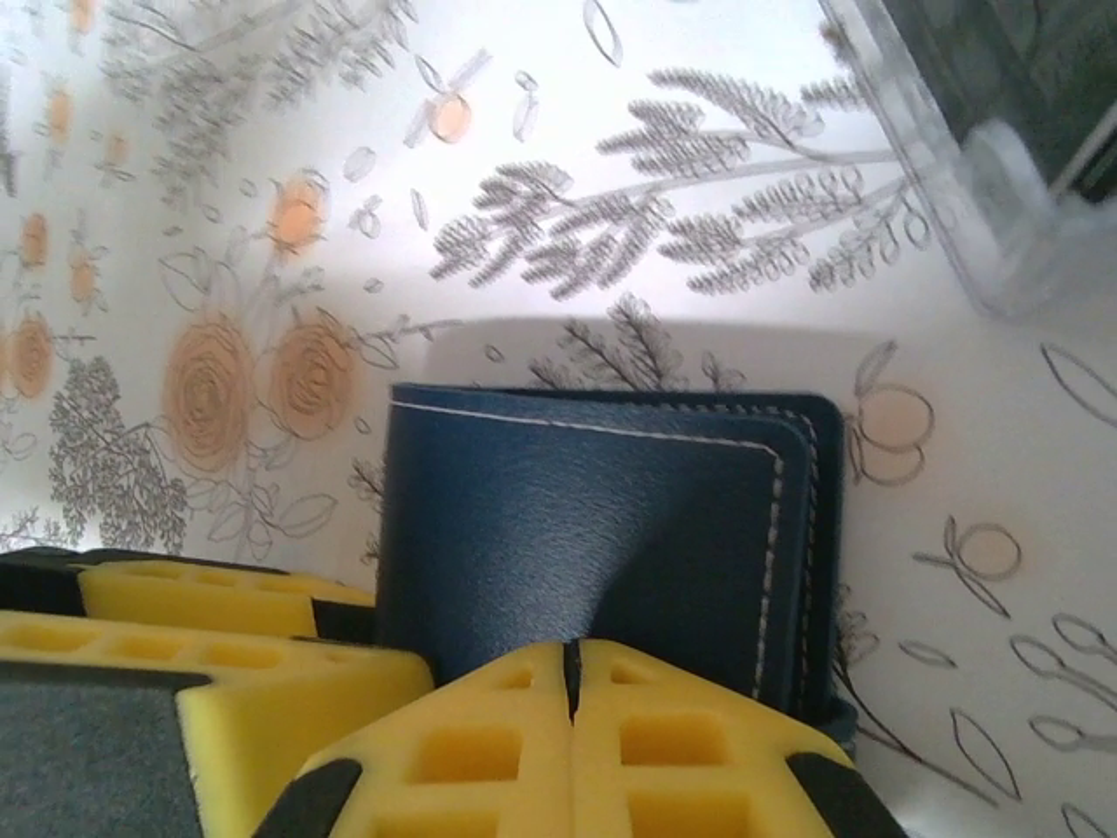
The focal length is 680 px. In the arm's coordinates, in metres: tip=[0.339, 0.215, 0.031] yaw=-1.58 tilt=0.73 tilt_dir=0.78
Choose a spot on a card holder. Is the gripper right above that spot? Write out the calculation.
Card holder: at (660, 524)
Going straight down, the gripper lands at: (641, 640)
Error right in the image ≈ 0.013 m
Error up in the image ≈ 0.022 m
Image right, in the arm's axes = (cos(yaw), sin(yaw)) = (cos(-1.58), sin(-1.58)) = (-0.009, -1.000)
Image up, in the arm's axes = (-sin(yaw), cos(yaw)) = (1.000, -0.009)
Move = error right · image right + error up · image up = 0.013 · (-0.009, -1.000) + 0.022 · (1.000, -0.009) = (0.022, -0.013) m
Goal = tip + move = (0.339, 0.215) + (0.022, -0.013) = (0.361, 0.202) m
Length of the move = √(0.022² + (-0.013)²) = 0.026 m
Lined up (within 0.02 m)? 0.026 ≥ 0.02, so no
